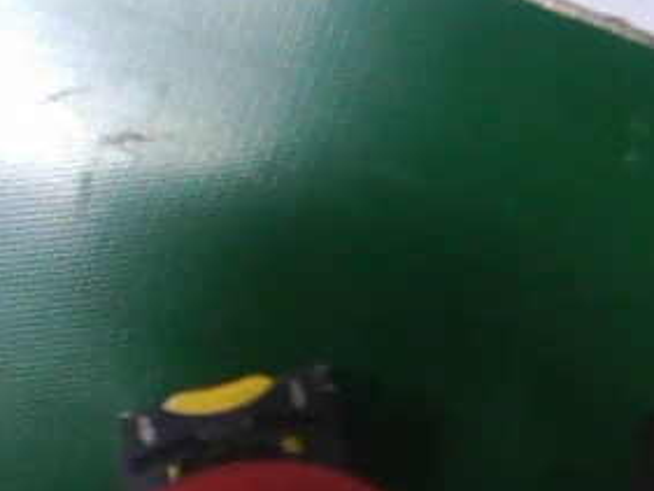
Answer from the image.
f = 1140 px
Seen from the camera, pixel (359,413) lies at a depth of 173 millimetres.
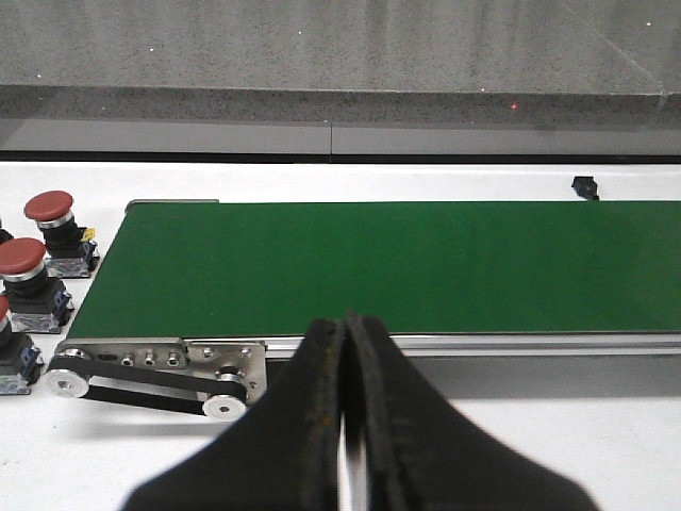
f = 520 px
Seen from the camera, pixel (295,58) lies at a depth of 653 millimetres.
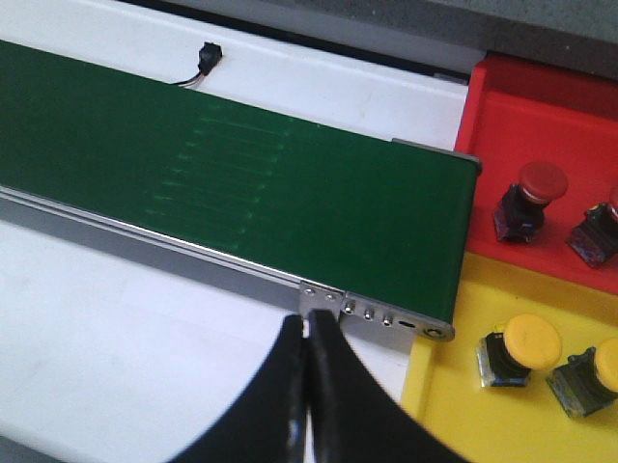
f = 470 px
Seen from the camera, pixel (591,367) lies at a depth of 330 millimetres.
